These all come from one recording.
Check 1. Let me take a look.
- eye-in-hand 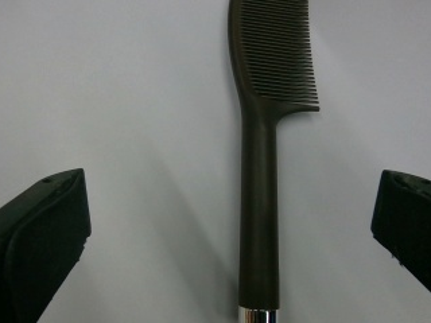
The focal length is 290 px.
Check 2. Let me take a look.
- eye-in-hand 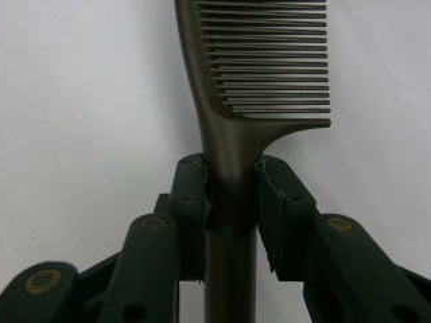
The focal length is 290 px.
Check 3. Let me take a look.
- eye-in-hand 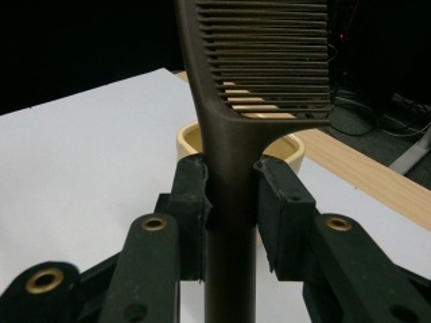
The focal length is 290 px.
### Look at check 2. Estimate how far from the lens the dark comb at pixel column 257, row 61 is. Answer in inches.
3.5 inches

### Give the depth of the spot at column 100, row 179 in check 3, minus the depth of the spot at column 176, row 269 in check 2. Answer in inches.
11.1 inches

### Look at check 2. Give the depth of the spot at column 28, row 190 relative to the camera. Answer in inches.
4.8 inches

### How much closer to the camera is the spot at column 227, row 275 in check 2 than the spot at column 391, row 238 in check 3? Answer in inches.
8.3 inches

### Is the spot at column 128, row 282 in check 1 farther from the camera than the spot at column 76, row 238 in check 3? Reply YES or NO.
NO

